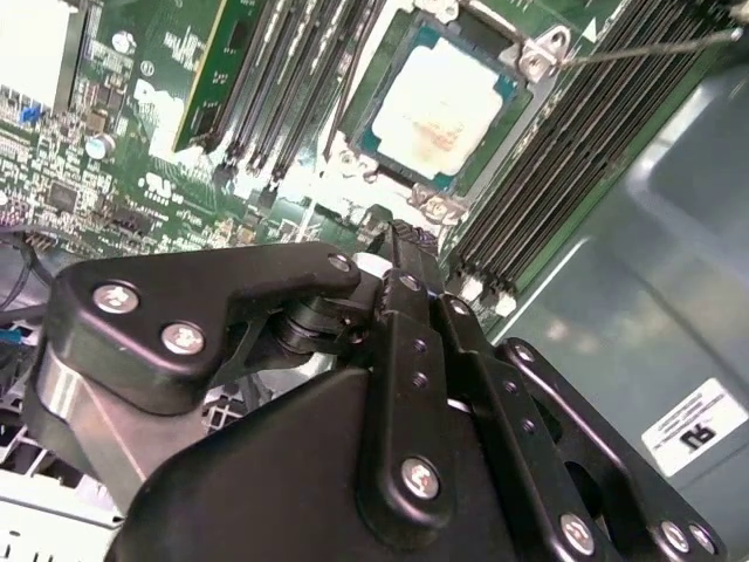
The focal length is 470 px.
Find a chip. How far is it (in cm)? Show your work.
Location: (444, 98)
Edge pixels: (402, 164), (471, 56)
Apparent size = √((471 - 402)² + (164 - 56)²) = 128 px
True size ≈ 4.9 cm
Distance from the camera = focal length · true size / apparent size = 470 · 4.9 / 128 = 18.0 cm
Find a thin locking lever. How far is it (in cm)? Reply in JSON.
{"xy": [655, 48], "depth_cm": 18.0}
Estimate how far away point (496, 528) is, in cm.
7.0
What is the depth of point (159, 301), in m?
0.07
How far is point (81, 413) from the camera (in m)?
0.07
